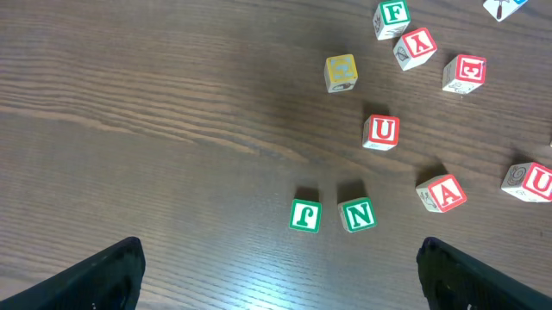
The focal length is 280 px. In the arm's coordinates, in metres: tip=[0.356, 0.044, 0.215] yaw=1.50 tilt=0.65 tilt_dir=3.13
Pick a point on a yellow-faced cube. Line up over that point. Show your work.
Yellow-faced cube: at (340, 69)
Where the gripper would land: (286, 224)
Offset right in the image ~ 0.060 m
Offset up in the image ~ 0.168 m
Image right, in the arm's axes = (cos(yaw), sin(yaw)) = (cos(1.50), sin(1.50)) = (0.071, 0.997)
Image up, in the arm's axes = (-sin(yaw), cos(yaw)) = (-0.997, 0.071)
Move = offset right * image right + offset up * image up = 0.060 * (0.071, 0.997) + 0.168 * (-0.997, 0.071) = (-0.163, 0.072) m
New position = tip + move = (0.356, 0.044) + (-0.163, 0.072) = (0.193, 0.116) m
Distance to move = sqrt((-0.163)**2 + 0.072**2) = 0.178 m
Lined up to begin with (within 0.02 m)? 0.178 >= 0.02, so no
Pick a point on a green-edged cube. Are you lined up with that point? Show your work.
Green-edged cube: at (305, 209)
Where the gripper would land: (286, 224)
Offset right in the image ~ 0.020 m
Offset up in the image ~ 0.016 m
Image right, in the arm's axes = (cos(yaw), sin(yaw)) = (cos(1.50), sin(1.50)) = (0.071, 0.997)
Image up, in the arm's axes = (-sin(yaw), cos(yaw)) = (-0.997, 0.071)
Move = offset right * image right + offset up * image up = 0.020 * (0.071, 0.997) + 0.016 * (-0.997, 0.071) = (-0.015, 0.021) m
New position = tip + move = (0.356, 0.044) + (-0.015, 0.021) = (0.341, 0.065) m
Distance to move = sqrt((-0.015)**2 + 0.021**2) = 0.026 m
Lined up (within 0.02 m)? 0.026 >= 0.02, so no
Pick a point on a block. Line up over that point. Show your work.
Block: at (392, 16)
Where the gripper would land: (286, 224)
Offset right in the image ~ 0.120 m
Offset up in the image ~ 0.231 m
Image right, in the arm's axes = (cos(yaw), sin(yaw)) = (cos(1.50), sin(1.50)) = (0.071, 0.997)
Image up, in the arm's axes = (-sin(yaw), cos(yaw)) = (-0.997, 0.071)
Move = offset right * image right + offset up * image up = 0.120 * (0.071, 0.997) + 0.231 * (-0.997, 0.071) = (-0.222, 0.136) m
New position = tip + move = (0.356, 0.044) + (-0.222, 0.136) = (0.134, 0.180) m
Distance to move = sqrt((-0.222)**2 + 0.136**2) = 0.260 m
Lined up to begin with (within 0.02 m)? 0.260 >= 0.02, so no
